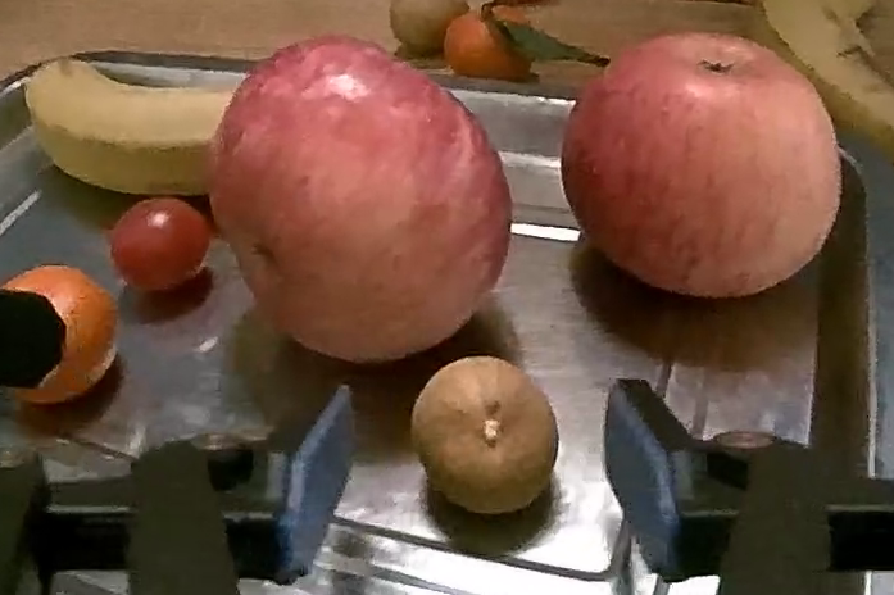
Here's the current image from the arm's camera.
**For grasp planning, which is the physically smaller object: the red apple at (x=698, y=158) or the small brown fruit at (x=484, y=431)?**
small brown fruit

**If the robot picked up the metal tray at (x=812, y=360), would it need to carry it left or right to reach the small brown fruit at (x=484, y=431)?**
left

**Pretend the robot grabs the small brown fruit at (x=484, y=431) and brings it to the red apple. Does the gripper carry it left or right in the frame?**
right

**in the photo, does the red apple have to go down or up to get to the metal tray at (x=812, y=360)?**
down

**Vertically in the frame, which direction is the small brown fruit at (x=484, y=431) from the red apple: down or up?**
down

